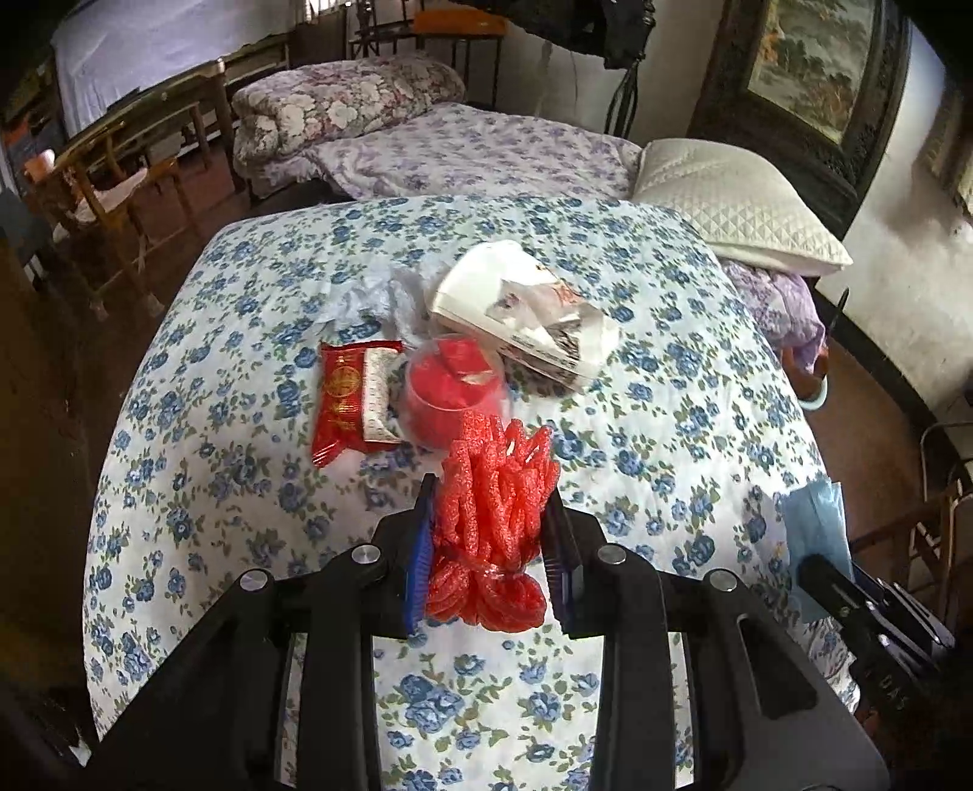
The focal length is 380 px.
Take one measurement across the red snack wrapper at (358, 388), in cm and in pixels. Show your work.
Actual size ~ 5.2 cm
Edge pixels: (357, 451), (360, 342)
Apparent size = sqrt((360 - 357)**2 + (451 - 342)**2) = 109 px
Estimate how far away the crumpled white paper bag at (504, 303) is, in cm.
17.2
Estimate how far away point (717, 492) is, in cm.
16.6
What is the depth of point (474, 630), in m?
0.13
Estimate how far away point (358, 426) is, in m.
0.16
